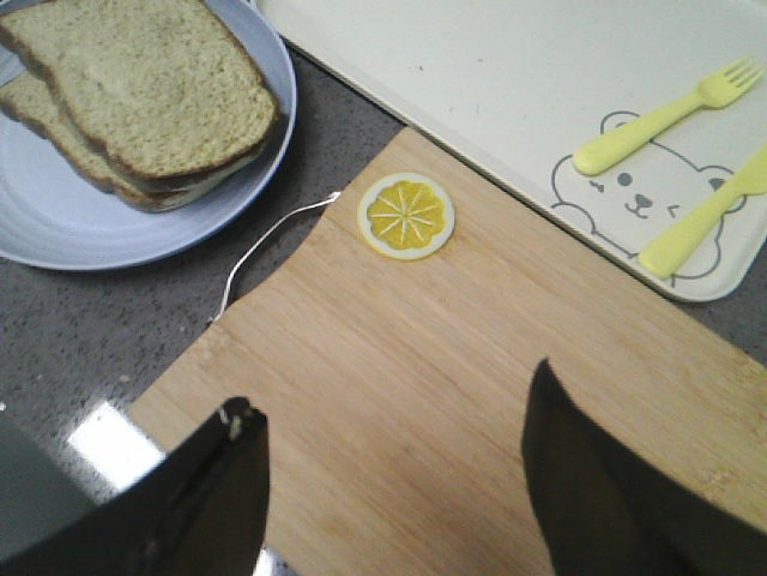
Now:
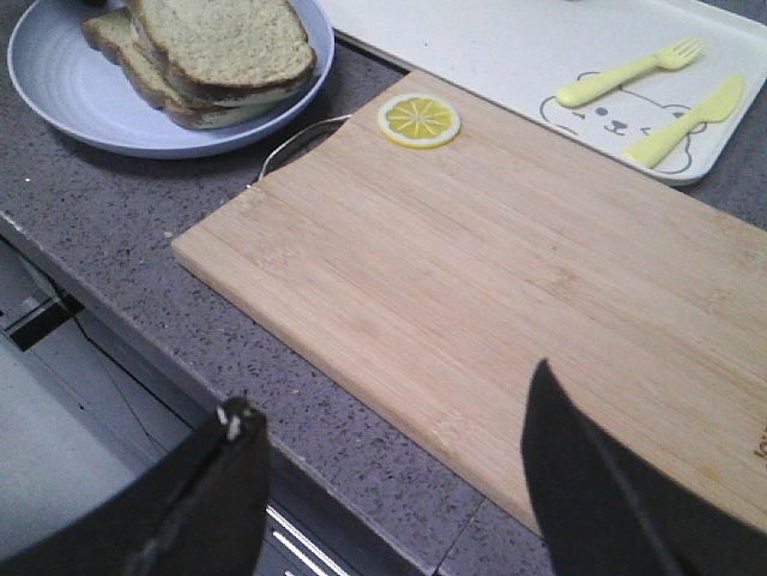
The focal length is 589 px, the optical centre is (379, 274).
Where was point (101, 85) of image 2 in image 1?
[36, 150]
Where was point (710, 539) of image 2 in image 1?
on the gripper
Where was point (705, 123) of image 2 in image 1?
[745, 196]
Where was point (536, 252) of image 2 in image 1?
hidden
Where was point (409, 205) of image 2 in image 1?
[390, 349]
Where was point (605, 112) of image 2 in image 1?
[629, 180]
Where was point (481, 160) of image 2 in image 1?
[475, 275]
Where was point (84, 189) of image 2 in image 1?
[28, 312]
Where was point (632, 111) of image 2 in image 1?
[661, 177]
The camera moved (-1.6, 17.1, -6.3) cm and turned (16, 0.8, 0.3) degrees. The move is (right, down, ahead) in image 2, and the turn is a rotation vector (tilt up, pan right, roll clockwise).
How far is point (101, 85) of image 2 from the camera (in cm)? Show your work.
In image 1: (36, 150)
Lens distortion: small
Corrected for the turn = (36, 150) rotated by (-16, -0.8, -0.3) degrees = (31, 318)
Disparity in y = 318 - 85 = 233 px
Pixels from centre = 318 - 274 = 44 px
Depth = (focal length * move down - pixels from centre * move ahead) / disparity = (589 * 17.1 - 44 * (-6.3)) / 233 = (10071.9 - (-277.2)) / 233 = 10349.1 / 233 = 44.4 cm
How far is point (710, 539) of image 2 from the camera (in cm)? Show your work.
In image 1: it moves with the camera, so can't triangulate
Estimated depth: about 6.5 cm
